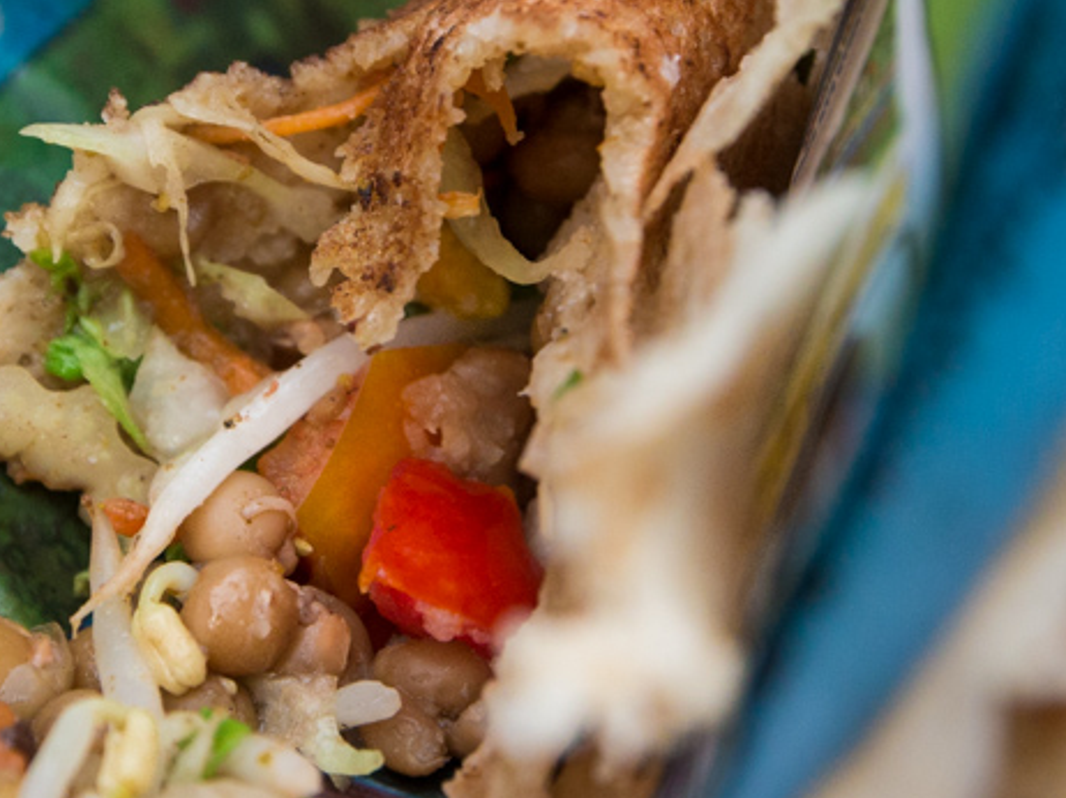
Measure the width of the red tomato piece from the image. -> Roughly 14 millimetres.
